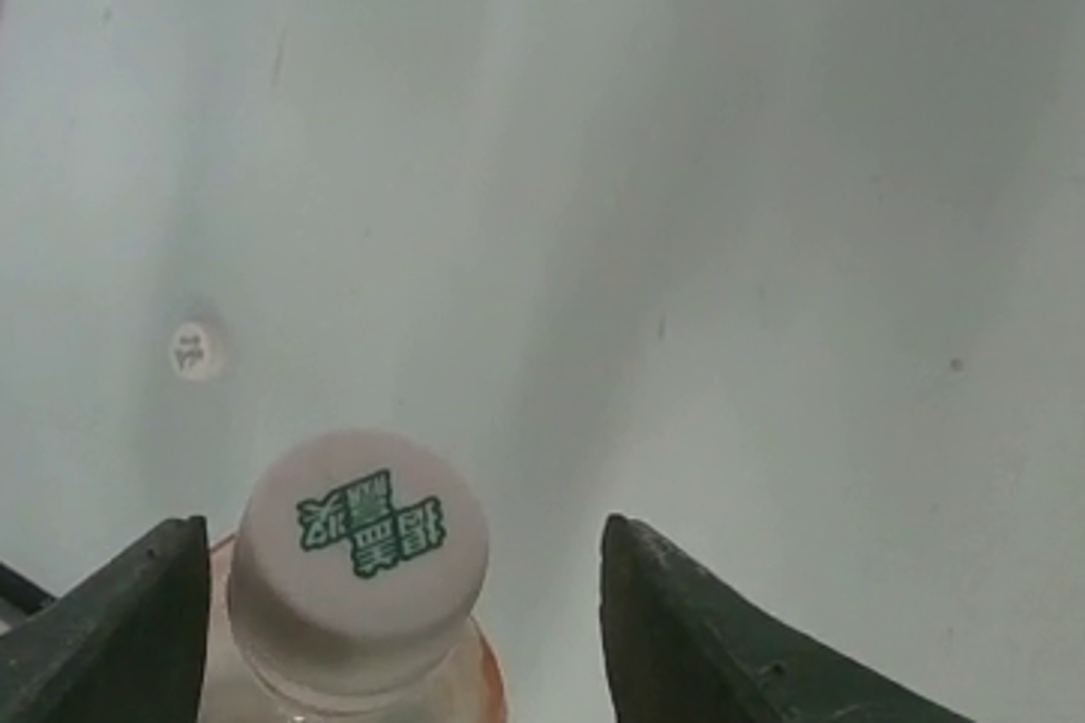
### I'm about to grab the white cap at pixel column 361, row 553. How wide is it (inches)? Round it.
Around 1 in, I'd say.

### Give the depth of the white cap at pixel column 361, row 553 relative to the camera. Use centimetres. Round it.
It's roughly 14 cm from the lens.

